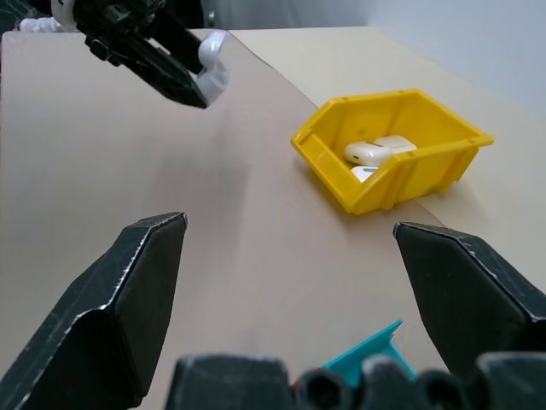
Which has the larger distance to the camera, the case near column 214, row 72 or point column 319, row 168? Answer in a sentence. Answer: In this photo, of the case near column 214, row 72 and point column 319, row 168, the more distant one is point column 319, row 168.
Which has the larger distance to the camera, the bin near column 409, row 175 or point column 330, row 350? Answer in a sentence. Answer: In this photo, of the bin near column 409, row 175 and point column 330, row 350, the more distant one is the bin near column 409, row 175.
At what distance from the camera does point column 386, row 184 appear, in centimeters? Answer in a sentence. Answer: The range from the camera to point column 386, row 184 is 30.8cm.
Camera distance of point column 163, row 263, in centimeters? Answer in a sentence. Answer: Looking through the camera, point column 163, row 263 is about 7.9cm away.
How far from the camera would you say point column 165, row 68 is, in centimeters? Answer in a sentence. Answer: The camera is separated from point column 165, row 68 by 25.6cm.
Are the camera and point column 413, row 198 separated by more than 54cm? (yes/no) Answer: No
